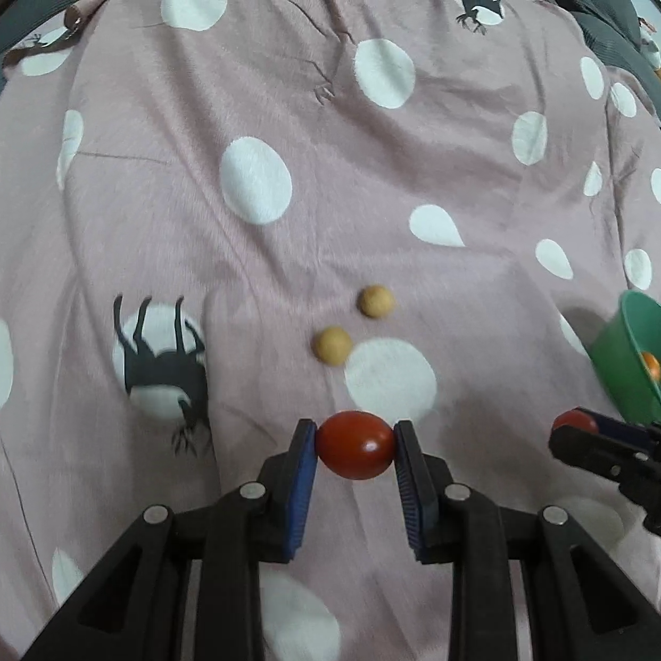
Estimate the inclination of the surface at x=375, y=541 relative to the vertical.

approximately 90 deg

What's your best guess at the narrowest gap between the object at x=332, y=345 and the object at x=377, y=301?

approximately 3.6 centimetres

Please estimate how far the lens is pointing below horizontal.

approximately 50 deg

